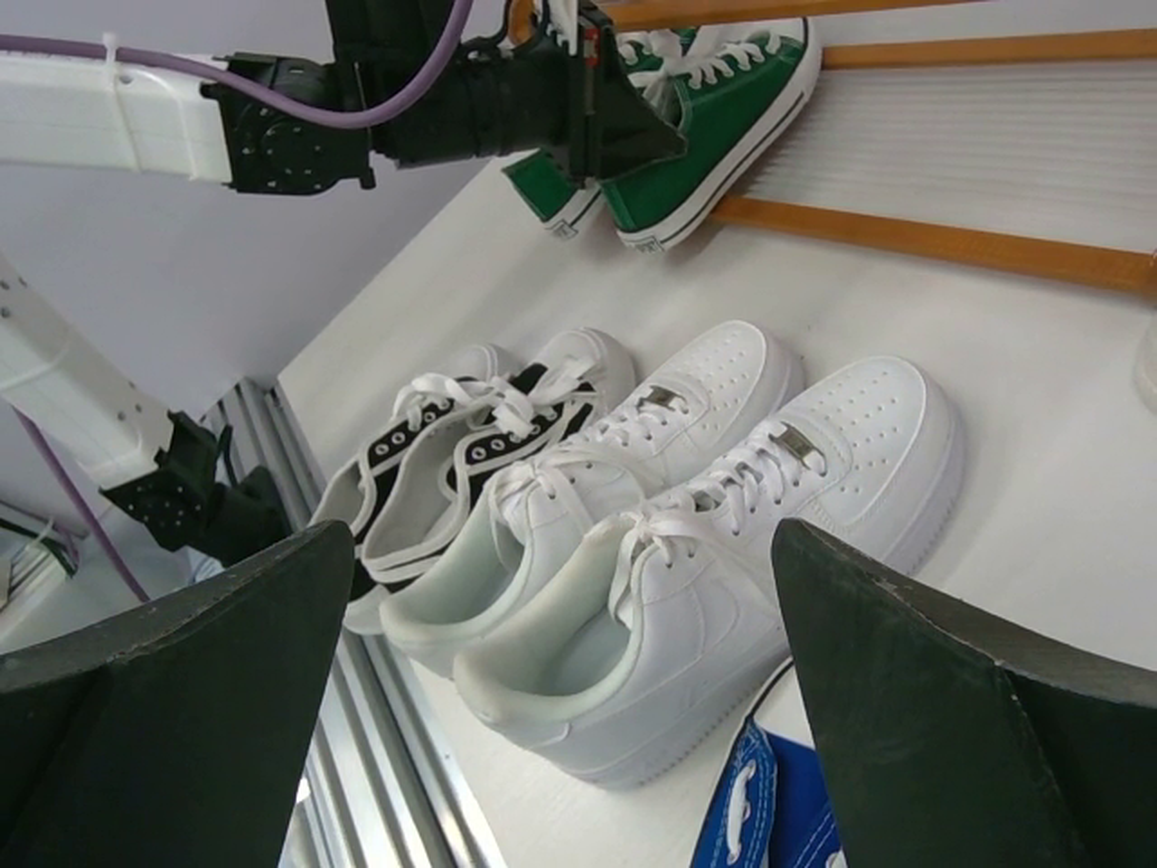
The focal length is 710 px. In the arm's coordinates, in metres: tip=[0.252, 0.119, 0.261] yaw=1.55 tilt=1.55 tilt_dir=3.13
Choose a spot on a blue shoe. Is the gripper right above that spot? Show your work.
Blue shoe: pixel (769, 814)
Going straight down, the gripper lands at: (832, 785)
Gap right in the image ≈ -0.019 m
Gap up in the image ≈ -0.018 m
Image right, in the arm's axes = (cos(yaw), sin(yaw)) = (cos(1.55), sin(1.55)) = (0.021, 1.000)
Image up, in the arm's axes = (-sin(yaw), cos(yaw)) = (-1.000, 0.021)
Move = gap right * image right + gap up * image up = -0.019 * (0.021, 1.000) + (-0.018) * (-1.000, 0.021) = (0.018, -0.019) m
New position = tip + move = (0.252, 0.119) + (0.018, -0.019) = (0.270, 0.100) m
Length of the move = sqrt(0.018^2 + (-0.019)^2) = 0.026 m
Lined up (within 0.02 m)? 0.026 >= 0.02, so no
